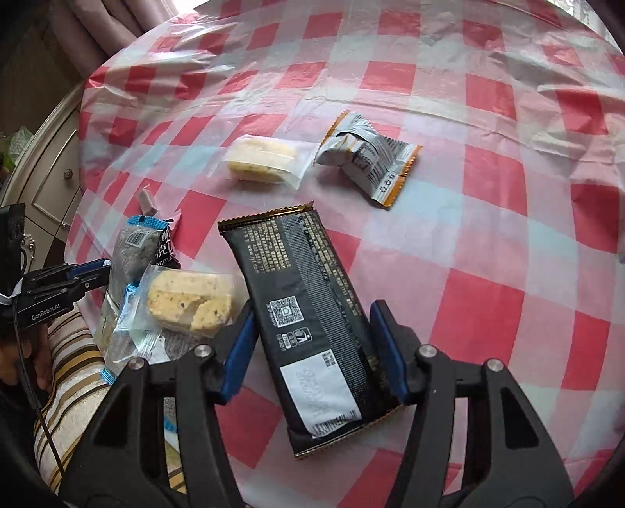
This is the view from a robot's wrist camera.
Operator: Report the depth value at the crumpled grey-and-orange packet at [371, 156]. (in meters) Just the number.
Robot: 0.146
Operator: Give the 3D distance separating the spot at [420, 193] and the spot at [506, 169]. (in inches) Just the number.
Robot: 3.3
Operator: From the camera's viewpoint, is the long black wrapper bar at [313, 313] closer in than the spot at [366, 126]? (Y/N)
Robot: Y
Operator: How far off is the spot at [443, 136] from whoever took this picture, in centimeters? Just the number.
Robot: 16.6
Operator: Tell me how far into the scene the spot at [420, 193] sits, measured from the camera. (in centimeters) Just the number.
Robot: 14.9
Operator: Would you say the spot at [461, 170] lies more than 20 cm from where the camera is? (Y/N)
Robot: N
